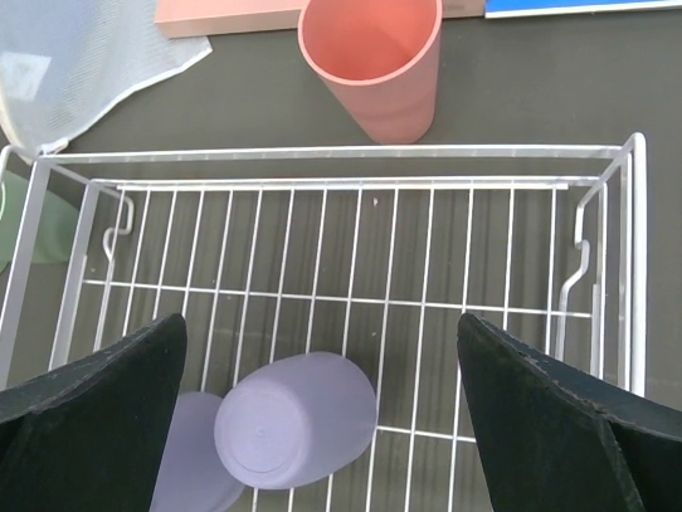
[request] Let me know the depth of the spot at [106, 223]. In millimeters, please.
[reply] Maybe 468 millimeters.
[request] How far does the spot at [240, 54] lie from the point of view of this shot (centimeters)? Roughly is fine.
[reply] 46 centimeters.
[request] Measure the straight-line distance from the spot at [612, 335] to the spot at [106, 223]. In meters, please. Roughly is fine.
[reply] It comes to 0.44 meters.
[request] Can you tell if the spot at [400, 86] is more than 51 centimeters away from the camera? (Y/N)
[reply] N.
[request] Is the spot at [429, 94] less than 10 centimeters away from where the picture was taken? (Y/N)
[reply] N.
